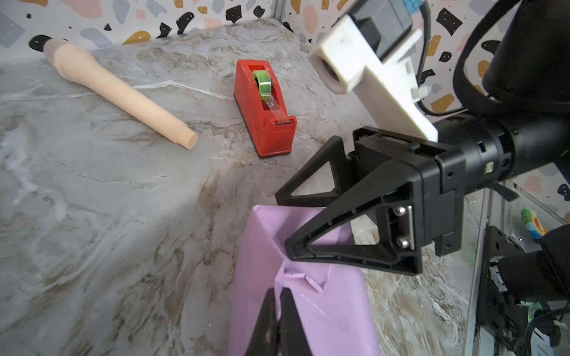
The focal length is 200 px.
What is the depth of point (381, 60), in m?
0.111
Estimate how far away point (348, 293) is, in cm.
12.3
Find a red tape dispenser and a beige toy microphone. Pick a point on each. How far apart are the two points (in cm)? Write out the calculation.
Red tape dispenser: pixel (272, 128), depth ≈ 28.6 cm
Beige toy microphone: pixel (74, 62), depth ≈ 27.5 cm
Offset in the image plane ≈ 28.4 cm
Depth offset = 28.6 − 27.5 = 1.1 cm
Total distance = √(offset in the image plane² + depth offset²) = √(28.4² + 1.1²) = 28.4 cm
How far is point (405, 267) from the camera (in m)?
0.125
